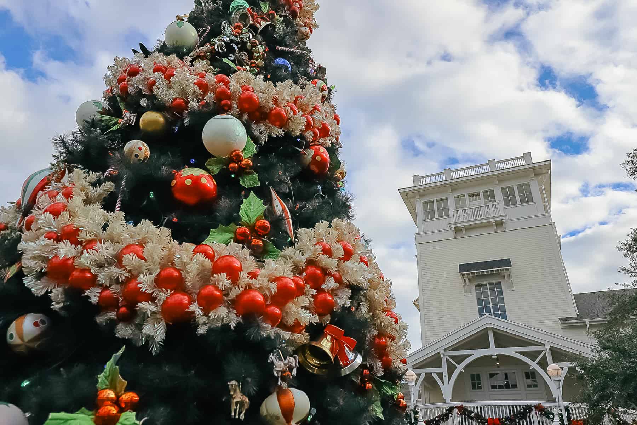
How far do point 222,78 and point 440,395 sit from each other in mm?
15867

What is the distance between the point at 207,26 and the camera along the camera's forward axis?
3.00 meters

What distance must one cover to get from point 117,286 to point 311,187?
1.41 m

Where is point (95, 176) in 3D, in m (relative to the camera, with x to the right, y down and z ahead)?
(-1.10, -0.18, 1.80)

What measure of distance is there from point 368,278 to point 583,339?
46.2 ft

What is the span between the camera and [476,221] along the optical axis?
50.1ft

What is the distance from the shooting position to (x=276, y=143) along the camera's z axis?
2434 mm

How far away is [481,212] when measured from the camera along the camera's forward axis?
15477 millimetres

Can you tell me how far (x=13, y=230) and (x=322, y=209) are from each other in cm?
170

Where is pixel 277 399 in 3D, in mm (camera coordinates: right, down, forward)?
(-154, 699, 1366)

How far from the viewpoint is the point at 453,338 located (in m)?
12.3

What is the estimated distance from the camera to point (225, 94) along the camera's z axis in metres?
2.12

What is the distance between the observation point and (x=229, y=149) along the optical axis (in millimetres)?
1957

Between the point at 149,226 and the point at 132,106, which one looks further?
the point at 132,106

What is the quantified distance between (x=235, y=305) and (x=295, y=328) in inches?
12.9

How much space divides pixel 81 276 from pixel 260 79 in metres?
1.49

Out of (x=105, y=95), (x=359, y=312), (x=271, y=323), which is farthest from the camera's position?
(x=105, y=95)

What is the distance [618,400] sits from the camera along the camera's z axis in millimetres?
7594

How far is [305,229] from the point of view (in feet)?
6.14

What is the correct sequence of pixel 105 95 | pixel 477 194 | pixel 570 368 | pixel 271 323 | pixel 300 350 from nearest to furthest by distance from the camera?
1. pixel 271 323
2. pixel 300 350
3. pixel 105 95
4. pixel 570 368
5. pixel 477 194

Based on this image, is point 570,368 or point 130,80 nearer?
point 130,80

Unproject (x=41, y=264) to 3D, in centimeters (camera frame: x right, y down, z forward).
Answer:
(-109, 20, 144)

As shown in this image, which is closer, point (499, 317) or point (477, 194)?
point (499, 317)
